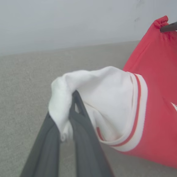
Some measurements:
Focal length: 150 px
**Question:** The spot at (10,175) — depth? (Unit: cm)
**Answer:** Somewhere near 16.2 cm.

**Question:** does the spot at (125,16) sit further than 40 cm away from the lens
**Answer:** Yes.

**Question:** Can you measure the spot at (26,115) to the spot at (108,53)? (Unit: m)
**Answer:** I get 0.305 m.

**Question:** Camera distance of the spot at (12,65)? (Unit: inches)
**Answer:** 12.5 in.

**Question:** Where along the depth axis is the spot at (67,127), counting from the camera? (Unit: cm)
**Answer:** About 7.4 cm from the camera.

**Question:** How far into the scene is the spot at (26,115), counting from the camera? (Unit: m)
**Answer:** The camera is 0.224 m from the spot at (26,115).

